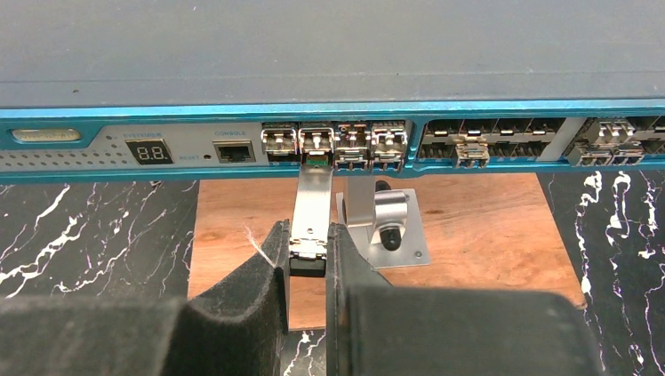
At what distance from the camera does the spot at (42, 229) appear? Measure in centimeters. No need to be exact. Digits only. 46
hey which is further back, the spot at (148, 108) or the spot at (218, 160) spot at (218, 160)
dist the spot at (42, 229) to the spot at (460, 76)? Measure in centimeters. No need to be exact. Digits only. 51
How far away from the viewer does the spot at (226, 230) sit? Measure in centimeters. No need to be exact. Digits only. 45
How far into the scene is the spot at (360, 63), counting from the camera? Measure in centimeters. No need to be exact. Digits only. 16
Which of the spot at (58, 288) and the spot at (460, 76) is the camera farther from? spot at (58, 288)
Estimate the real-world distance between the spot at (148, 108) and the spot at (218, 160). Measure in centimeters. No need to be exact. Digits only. 4
